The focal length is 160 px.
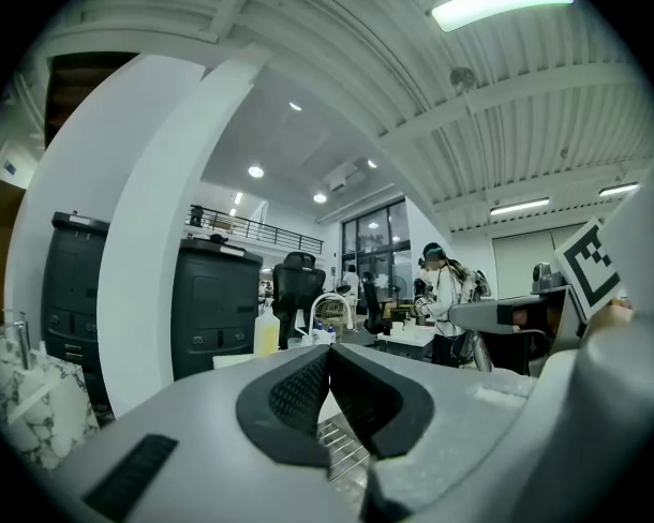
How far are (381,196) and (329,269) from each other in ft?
12.681

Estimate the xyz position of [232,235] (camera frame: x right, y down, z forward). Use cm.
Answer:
(-345.4, -95.9, 539.4)

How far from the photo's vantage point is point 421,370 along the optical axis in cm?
6.3

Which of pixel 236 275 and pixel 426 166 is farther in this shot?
pixel 426 166

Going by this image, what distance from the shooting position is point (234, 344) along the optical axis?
76.0cm

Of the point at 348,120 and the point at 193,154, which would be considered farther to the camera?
the point at 348,120

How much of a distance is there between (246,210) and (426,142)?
6.292m

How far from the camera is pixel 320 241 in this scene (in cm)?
814.5

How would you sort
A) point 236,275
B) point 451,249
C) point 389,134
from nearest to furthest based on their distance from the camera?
point 236,275 → point 389,134 → point 451,249

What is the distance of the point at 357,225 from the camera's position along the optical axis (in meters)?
7.070

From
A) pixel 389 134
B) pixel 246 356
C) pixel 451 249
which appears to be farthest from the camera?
pixel 451 249

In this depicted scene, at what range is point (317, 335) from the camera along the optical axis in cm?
81.8

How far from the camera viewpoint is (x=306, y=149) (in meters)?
4.141

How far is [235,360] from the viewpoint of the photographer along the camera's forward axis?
1.941ft

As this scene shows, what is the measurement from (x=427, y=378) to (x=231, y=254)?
2.934 ft

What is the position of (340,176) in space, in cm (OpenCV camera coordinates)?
(45.2, -293.5, 517.3)

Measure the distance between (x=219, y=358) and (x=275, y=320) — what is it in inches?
11.99

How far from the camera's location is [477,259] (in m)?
3.415

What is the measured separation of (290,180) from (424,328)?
19.390ft

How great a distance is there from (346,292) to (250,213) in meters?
5.078

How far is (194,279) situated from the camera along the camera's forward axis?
2.150 feet

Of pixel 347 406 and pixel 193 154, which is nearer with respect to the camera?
pixel 347 406

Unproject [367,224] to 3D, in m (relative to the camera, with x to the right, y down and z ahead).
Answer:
(1.710, -1.583, 6.685)
